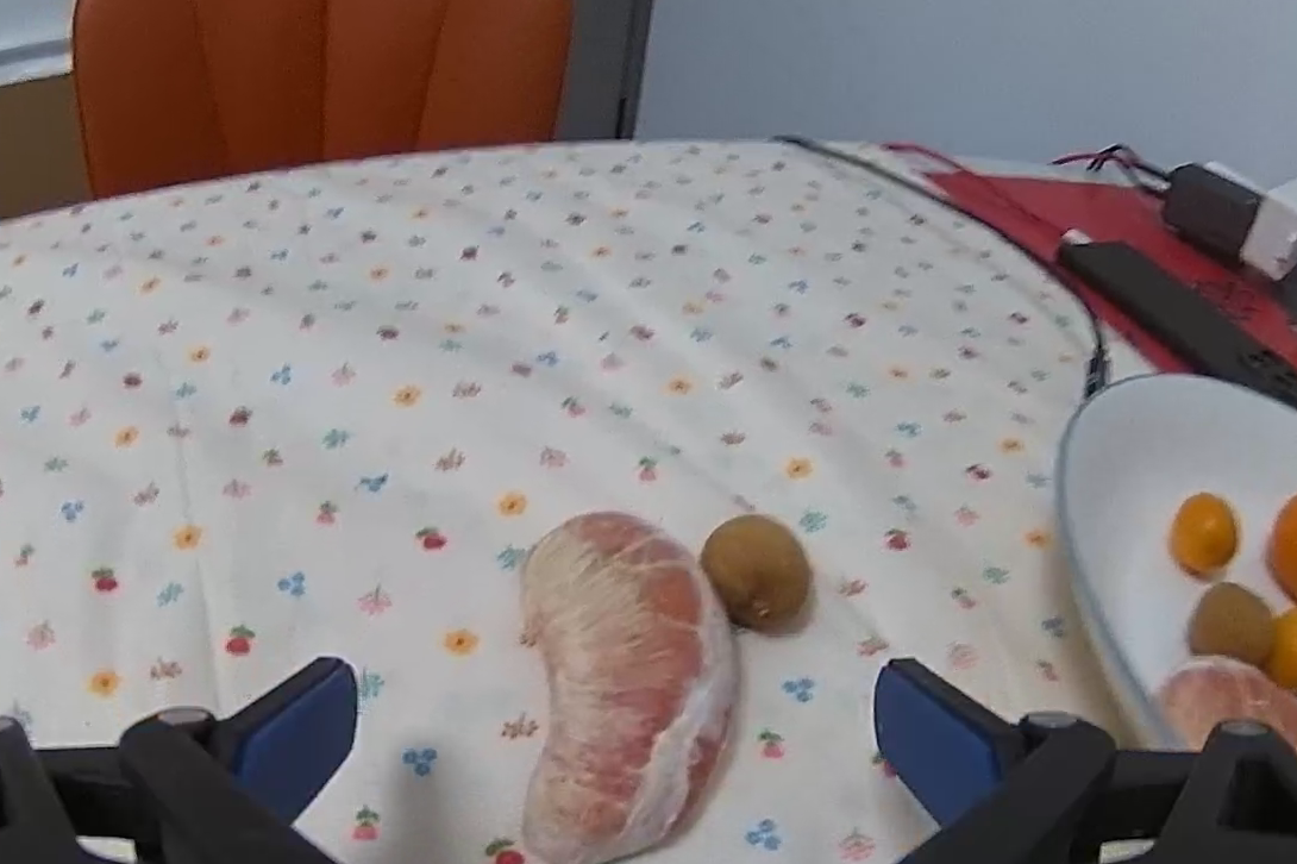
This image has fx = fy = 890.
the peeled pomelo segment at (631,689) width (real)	0.040 metres
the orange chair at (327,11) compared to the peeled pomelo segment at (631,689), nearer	the peeled pomelo segment
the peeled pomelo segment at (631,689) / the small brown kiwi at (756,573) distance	0.044 metres
